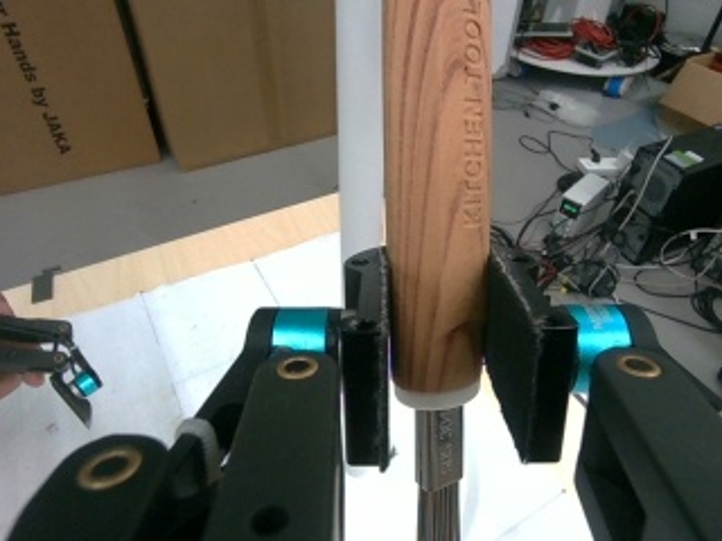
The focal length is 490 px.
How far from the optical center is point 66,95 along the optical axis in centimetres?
156.3

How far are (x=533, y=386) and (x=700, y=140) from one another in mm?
1694

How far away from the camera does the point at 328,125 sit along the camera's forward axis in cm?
198.4

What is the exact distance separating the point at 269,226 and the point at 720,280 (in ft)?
4.77

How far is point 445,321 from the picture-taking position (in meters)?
0.10

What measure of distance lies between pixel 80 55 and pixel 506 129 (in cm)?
161.7

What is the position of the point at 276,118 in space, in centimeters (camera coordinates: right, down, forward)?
(-31.4, -57.1, 185.4)

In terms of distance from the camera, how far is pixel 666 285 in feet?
4.82

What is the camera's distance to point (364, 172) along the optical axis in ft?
0.65

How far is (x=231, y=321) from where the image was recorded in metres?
0.53

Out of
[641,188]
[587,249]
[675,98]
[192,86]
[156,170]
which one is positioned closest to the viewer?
[641,188]

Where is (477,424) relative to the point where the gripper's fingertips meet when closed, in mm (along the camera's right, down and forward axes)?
(91, 134, 328)

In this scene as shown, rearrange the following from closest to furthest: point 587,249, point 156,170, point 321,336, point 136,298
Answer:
point 321,336 < point 136,298 < point 587,249 < point 156,170

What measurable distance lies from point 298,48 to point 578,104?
1.36 metres

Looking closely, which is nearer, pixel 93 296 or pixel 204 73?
pixel 93 296

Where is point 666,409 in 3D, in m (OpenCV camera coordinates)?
(0.037, 0.017, 0.058)

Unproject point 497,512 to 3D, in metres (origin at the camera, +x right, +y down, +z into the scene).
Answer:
(0.110, 0.194, 0.386)

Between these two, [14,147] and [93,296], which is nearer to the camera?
[93,296]

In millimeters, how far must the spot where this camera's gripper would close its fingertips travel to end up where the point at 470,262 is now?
21

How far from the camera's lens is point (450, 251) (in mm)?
93

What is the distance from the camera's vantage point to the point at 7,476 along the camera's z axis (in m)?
0.41

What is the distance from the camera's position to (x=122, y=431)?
438mm

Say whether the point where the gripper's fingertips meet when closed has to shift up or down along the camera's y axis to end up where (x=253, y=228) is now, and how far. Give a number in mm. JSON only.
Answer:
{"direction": "up", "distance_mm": 62}

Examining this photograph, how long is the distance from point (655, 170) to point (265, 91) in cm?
129.7

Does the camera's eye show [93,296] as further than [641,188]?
No

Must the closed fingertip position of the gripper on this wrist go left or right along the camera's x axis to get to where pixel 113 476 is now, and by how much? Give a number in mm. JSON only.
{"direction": "left", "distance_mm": 41}

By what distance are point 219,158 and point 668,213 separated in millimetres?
1514
